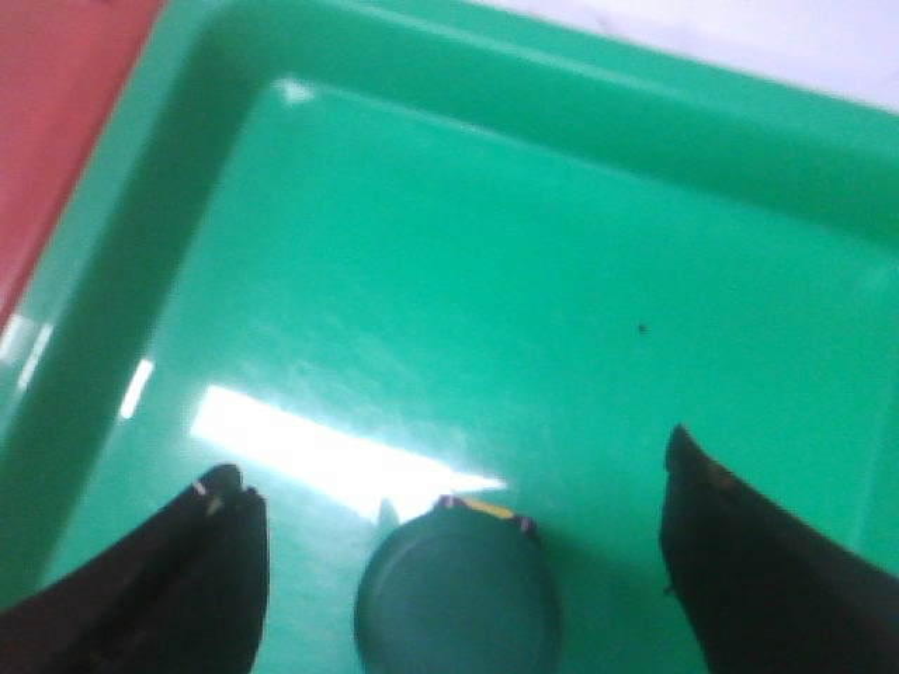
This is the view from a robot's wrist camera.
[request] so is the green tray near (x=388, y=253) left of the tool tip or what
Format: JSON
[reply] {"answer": true}
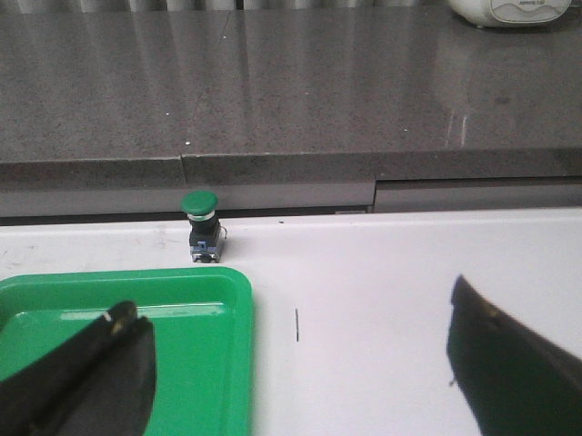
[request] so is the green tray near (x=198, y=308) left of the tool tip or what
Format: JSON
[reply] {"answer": true}
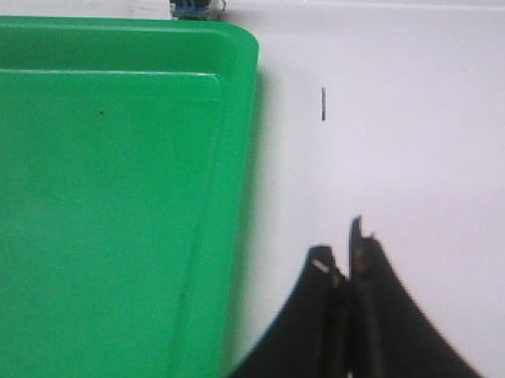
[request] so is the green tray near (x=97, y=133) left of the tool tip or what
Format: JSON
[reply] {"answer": true}
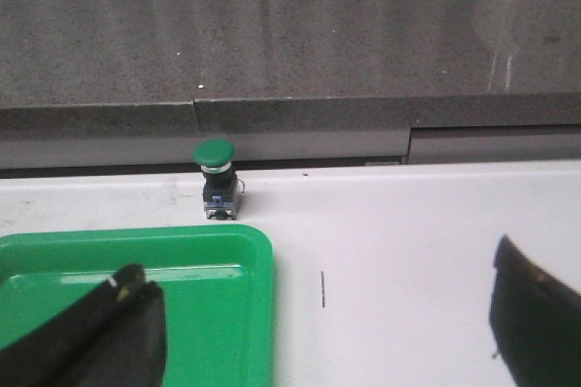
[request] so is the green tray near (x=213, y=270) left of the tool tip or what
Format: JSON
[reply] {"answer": true}
